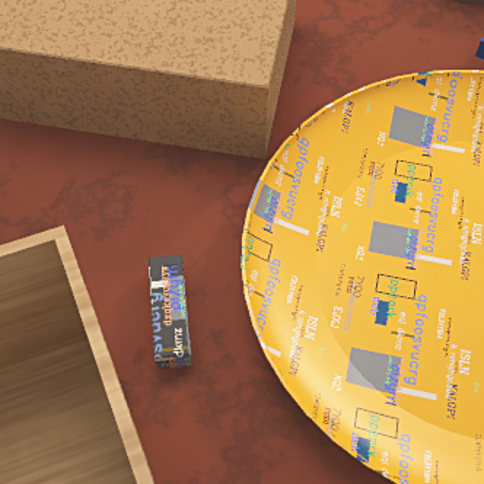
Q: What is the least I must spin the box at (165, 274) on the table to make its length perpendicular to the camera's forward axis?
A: 83°.
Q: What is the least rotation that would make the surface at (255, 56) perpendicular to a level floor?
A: 90°.
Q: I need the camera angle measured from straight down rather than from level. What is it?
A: 32°.
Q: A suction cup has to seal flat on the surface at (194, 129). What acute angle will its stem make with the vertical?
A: 90°.
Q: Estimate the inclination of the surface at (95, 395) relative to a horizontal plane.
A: 0°.
